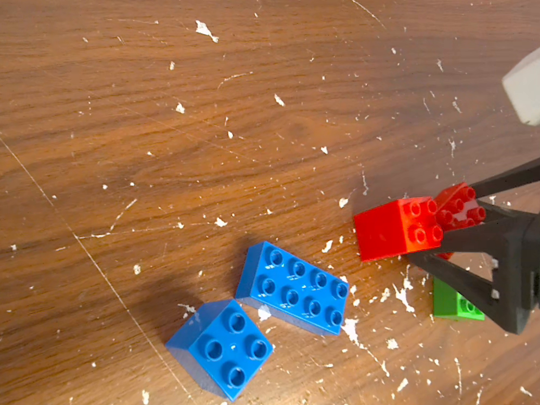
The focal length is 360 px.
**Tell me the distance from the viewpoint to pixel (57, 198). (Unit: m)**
Roughly 0.17 meters.

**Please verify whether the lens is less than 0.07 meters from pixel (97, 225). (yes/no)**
No.

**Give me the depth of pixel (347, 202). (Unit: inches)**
Roughly 11 inches.

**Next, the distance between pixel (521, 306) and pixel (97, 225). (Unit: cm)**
Roughly 24 centimeters.

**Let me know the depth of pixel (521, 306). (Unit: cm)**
Roughly 23 centimeters.

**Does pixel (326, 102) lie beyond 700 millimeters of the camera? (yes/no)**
No.

